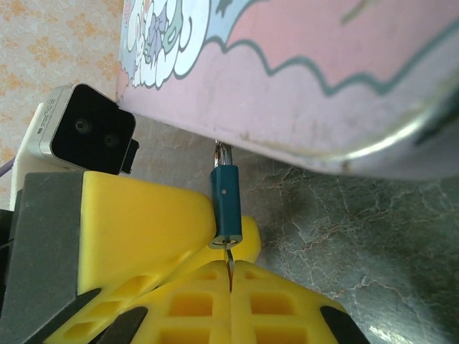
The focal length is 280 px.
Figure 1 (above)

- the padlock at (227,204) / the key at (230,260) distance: 2 cm.
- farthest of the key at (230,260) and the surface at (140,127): The surface at (140,127).
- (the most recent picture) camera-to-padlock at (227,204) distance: 9 cm.
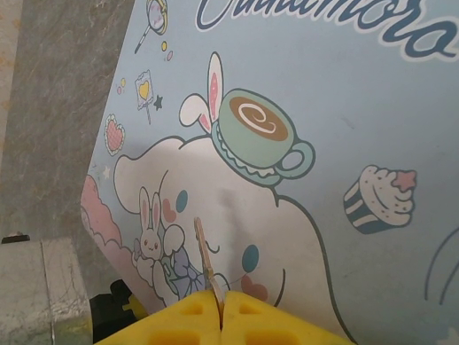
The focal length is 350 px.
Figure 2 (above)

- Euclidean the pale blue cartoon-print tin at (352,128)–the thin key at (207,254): 6 cm.
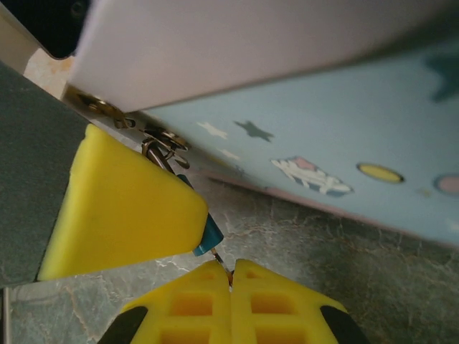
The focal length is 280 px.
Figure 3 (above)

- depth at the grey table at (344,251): 11 cm.
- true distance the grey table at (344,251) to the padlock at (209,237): 6 cm.
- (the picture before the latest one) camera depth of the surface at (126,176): 14 cm.
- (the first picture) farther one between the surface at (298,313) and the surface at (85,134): The surface at (85,134).
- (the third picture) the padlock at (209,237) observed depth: 8 cm.
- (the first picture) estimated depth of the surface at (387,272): 9 cm.
